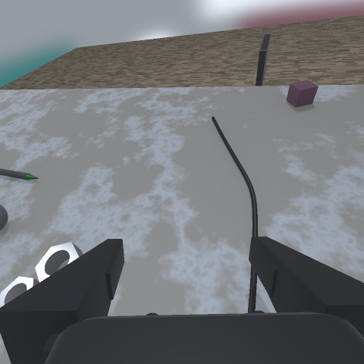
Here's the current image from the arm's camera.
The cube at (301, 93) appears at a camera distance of 27.9 cm.
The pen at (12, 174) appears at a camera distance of 26.7 cm.
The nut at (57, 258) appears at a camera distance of 17.2 cm.
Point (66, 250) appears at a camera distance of 16.7 cm.
